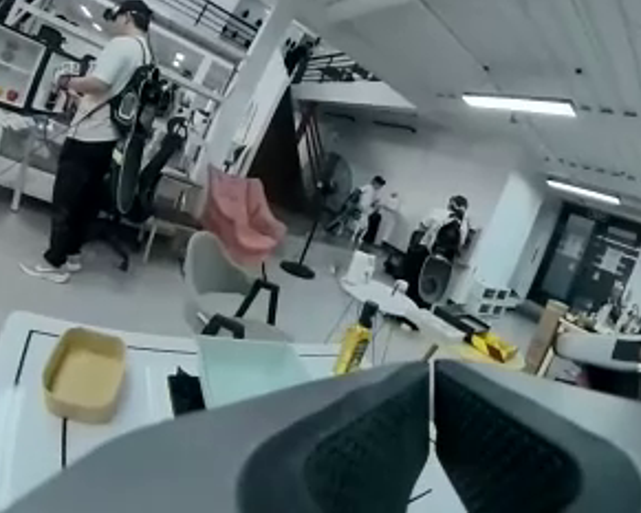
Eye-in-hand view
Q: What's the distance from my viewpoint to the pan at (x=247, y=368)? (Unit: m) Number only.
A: 0.53
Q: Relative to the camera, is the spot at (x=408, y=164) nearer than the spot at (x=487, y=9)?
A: nope
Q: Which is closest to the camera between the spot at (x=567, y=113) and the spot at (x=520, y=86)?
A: spot at (x=567, y=113)
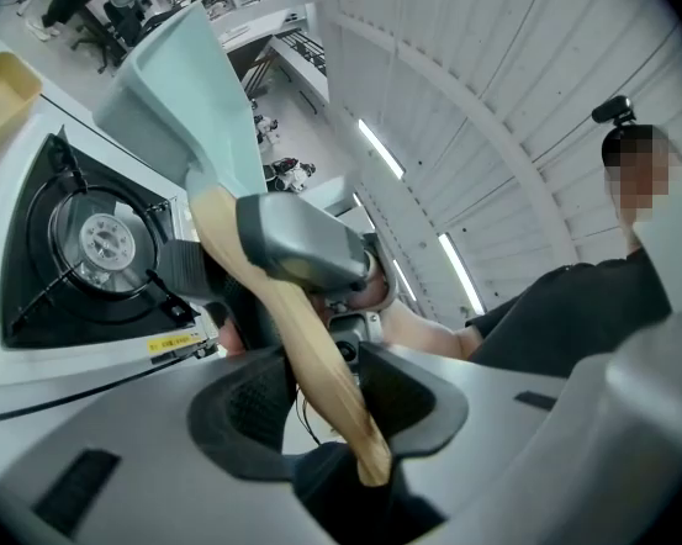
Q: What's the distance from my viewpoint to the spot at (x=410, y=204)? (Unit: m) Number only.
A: 3.31
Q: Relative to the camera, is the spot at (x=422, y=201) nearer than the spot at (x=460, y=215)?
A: nope
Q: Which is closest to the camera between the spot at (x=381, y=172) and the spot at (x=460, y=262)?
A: spot at (x=460, y=262)
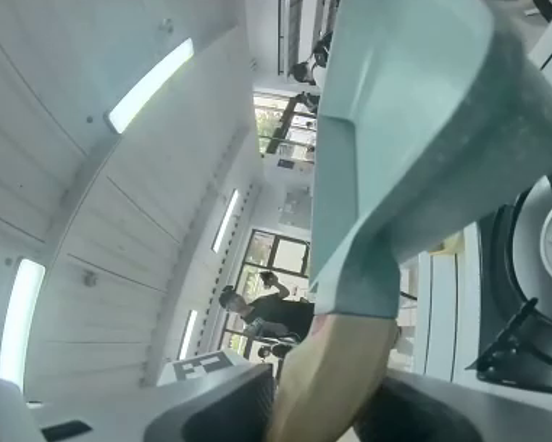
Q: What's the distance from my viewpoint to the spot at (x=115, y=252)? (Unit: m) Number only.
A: 1.99
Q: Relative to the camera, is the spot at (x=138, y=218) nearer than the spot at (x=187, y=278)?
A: yep
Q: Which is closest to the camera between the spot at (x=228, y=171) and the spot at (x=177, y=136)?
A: spot at (x=177, y=136)
